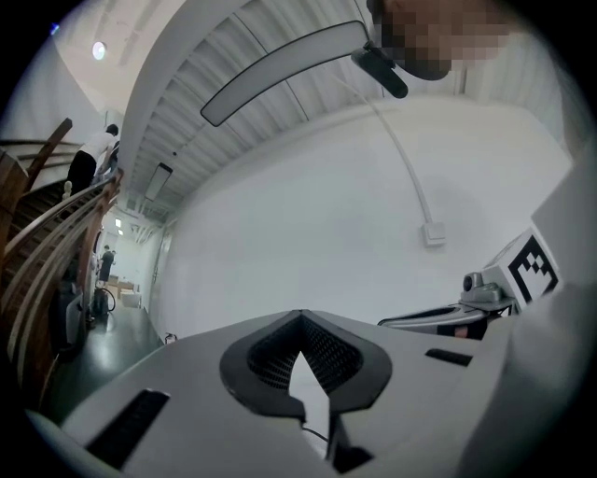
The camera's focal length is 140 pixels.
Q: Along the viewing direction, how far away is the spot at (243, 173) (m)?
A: 1.264 m.
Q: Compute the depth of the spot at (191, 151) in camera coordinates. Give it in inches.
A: 52.5 in.
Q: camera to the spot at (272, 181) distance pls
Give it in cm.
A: 99.3 cm.
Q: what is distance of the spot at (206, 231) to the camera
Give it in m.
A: 1.290 m.
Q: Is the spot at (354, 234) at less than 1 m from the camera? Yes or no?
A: Yes.
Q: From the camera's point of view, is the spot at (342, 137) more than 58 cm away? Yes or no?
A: Yes.
